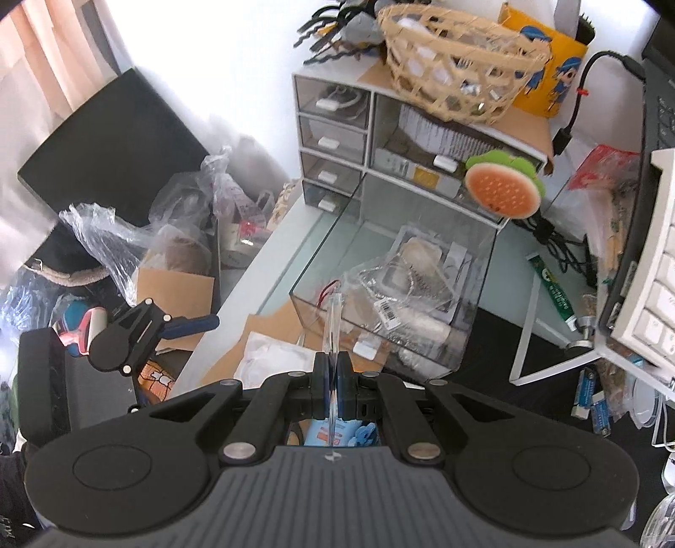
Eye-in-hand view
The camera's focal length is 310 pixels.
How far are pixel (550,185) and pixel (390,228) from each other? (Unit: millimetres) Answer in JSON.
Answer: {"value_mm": 237}
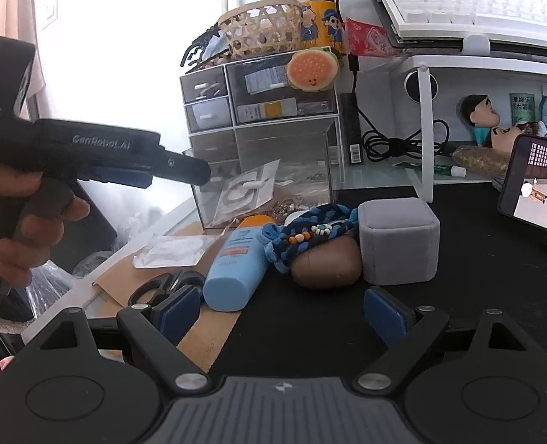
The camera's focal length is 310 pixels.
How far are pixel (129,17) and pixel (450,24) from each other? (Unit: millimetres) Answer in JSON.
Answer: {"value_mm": 633}
